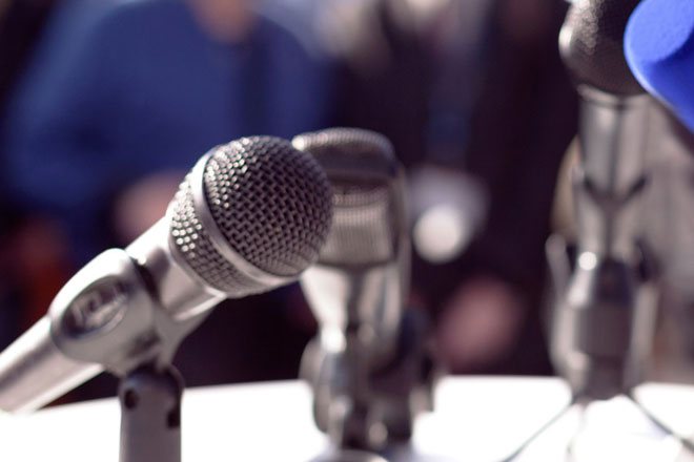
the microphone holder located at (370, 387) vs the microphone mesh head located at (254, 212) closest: The microphone mesh head.
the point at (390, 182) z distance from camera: 0.554 m.
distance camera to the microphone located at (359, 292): 0.575 m.
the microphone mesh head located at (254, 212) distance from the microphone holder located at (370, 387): 0.175 m.
